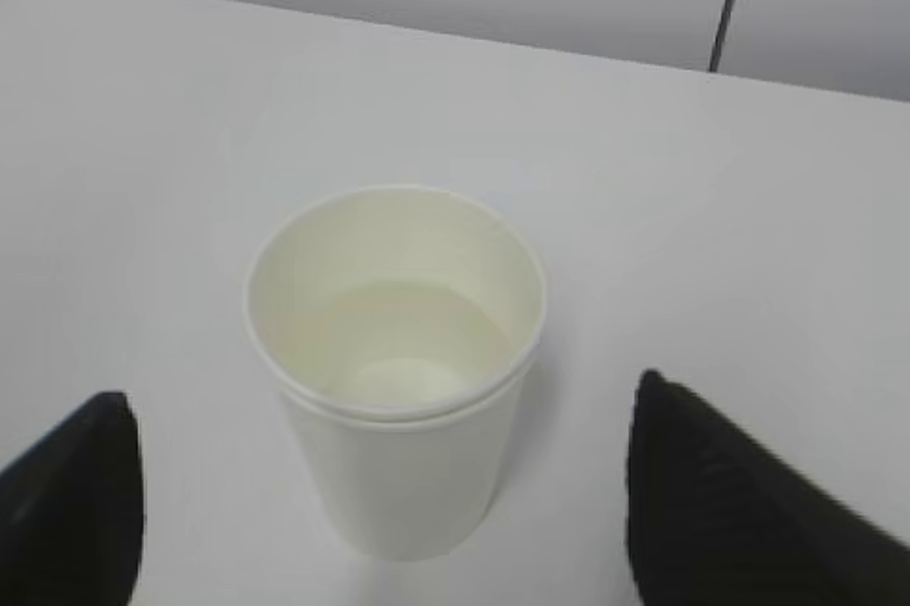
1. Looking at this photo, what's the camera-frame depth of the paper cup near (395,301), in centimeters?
28 cm
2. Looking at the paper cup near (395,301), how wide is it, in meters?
0.07 m
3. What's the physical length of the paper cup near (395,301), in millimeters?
100 mm
